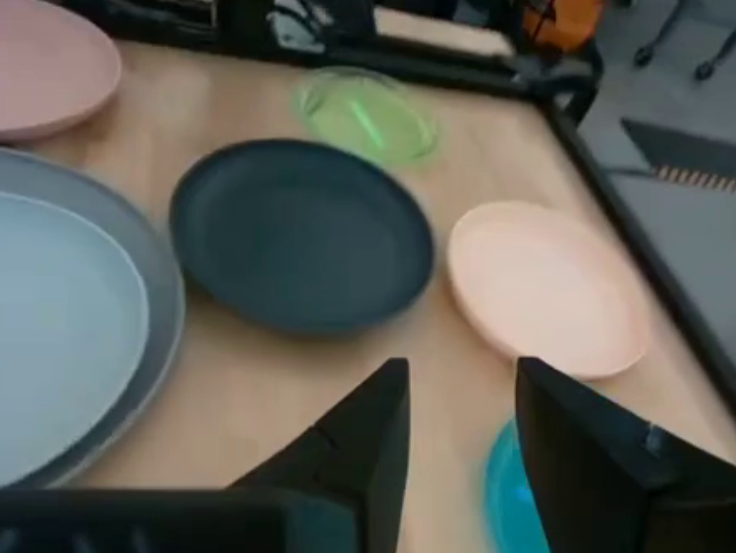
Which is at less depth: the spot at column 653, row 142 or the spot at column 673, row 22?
the spot at column 653, row 142
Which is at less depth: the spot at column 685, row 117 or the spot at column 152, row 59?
the spot at column 152, row 59
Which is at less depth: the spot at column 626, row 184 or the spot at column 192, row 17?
the spot at column 192, row 17
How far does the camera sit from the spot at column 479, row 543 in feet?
1.0 ft
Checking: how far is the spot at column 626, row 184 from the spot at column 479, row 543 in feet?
8.0 ft
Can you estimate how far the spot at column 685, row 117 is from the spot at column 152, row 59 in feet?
11.0 ft
